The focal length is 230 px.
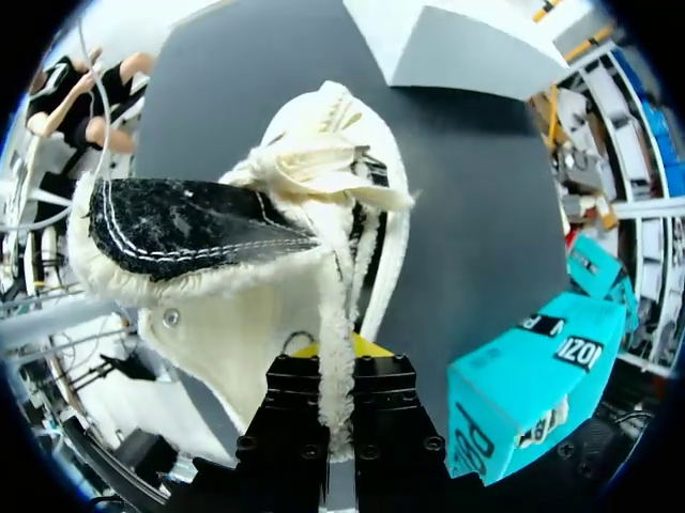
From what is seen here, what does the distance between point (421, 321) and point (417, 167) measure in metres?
0.179

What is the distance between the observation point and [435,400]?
0.252m

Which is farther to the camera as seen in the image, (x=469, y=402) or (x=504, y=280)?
(x=504, y=280)

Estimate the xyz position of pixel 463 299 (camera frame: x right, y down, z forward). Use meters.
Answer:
(0.148, 0.057, 0.249)

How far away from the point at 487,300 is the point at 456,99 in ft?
0.928

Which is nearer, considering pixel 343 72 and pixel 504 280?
pixel 343 72

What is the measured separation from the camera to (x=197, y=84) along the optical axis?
215 mm

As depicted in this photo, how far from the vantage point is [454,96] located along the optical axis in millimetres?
238

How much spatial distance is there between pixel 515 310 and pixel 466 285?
0.111 m

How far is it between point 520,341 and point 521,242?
0.461ft

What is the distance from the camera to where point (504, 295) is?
0.253 meters

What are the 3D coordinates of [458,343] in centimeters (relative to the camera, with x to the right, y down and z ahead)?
(14.9, 11.7, 25.1)

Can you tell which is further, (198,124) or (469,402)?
(198,124)

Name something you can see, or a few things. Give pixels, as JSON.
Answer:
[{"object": "teal shoebox", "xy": [524, 397]}, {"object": "shoe", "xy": [247, 310]}]

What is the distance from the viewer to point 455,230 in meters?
0.244

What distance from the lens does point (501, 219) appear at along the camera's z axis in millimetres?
249

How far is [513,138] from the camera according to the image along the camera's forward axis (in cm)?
24.7

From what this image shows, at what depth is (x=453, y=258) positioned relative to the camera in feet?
0.805
